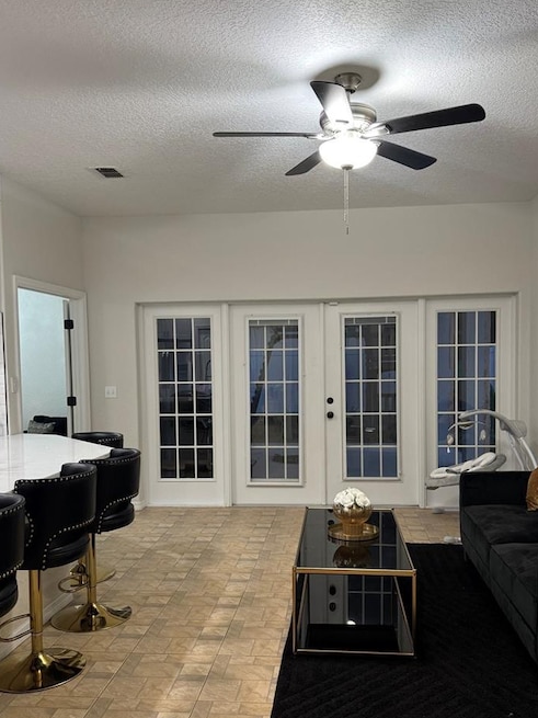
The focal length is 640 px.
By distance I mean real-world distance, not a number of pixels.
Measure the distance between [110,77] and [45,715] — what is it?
301 centimetres

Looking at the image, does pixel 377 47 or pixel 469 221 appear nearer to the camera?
pixel 377 47

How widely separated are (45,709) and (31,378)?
15.3ft

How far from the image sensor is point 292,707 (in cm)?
274

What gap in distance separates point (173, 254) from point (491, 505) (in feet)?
12.4

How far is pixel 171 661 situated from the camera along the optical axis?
3.20m

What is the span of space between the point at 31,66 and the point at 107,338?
3.60 m

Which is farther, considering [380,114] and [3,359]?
[3,359]

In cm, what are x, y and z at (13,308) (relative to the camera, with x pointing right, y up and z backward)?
(-200, 39, -504)

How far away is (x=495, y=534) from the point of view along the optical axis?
382 cm

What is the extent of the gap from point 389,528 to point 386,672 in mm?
1052

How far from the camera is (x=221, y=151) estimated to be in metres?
4.43

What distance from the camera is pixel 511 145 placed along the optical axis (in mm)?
4354

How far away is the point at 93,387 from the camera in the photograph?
650cm

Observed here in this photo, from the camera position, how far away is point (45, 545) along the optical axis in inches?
116

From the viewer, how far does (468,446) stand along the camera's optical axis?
6195 millimetres

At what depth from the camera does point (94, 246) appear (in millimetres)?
6471

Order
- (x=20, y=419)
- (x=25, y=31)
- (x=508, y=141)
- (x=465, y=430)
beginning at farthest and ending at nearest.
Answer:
(x=465, y=430) → (x=20, y=419) → (x=508, y=141) → (x=25, y=31)

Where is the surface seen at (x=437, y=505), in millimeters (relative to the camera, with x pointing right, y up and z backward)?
(1673, -1457, -6213)

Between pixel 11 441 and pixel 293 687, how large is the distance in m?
2.81

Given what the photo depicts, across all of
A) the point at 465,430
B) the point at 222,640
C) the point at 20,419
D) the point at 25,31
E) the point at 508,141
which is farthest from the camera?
the point at 465,430

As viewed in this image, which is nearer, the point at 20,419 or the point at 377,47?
the point at 377,47

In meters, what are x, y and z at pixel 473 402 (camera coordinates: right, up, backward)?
(2.02, -0.43, -6.21)
